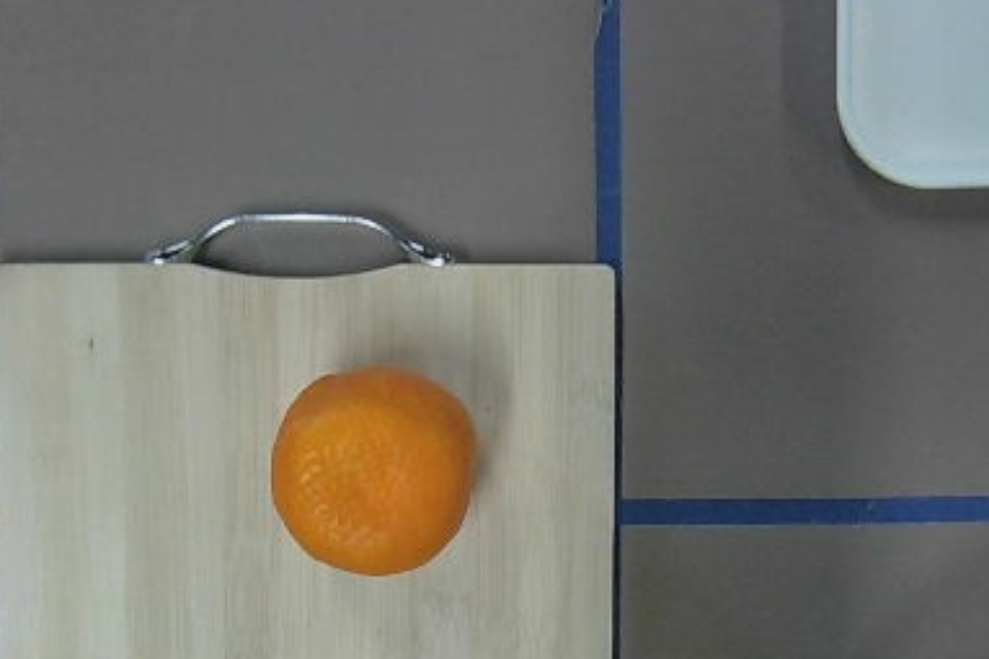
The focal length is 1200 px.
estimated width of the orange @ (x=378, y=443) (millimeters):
66
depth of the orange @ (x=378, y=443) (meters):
0.386
